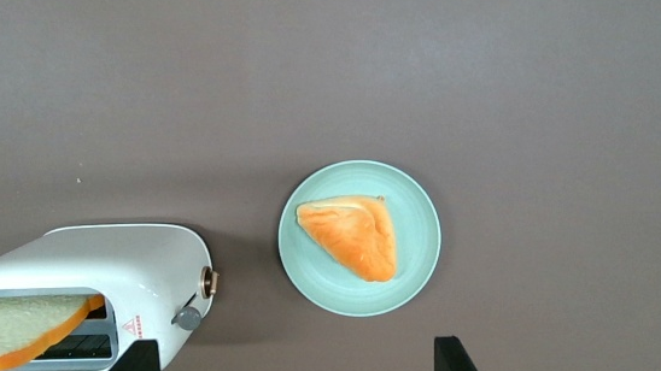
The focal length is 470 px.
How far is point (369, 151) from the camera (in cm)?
58.1
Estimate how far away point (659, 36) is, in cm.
55.2
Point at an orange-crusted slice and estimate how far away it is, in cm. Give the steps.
Location: (351, 228)
Endpoints: (315, 241), (394, 237)
Size in pixels = sqrt((394 - 315)**2 + (241 - 237)**2) = 79 px
Actual size ~ 9.8 cm
Distance = focal length * actual size / size in pixels = 470 * 9.8 / 79 = 58.3 cm
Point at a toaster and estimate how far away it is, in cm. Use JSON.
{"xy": [152, 274], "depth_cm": 46.3}
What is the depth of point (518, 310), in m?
0.61
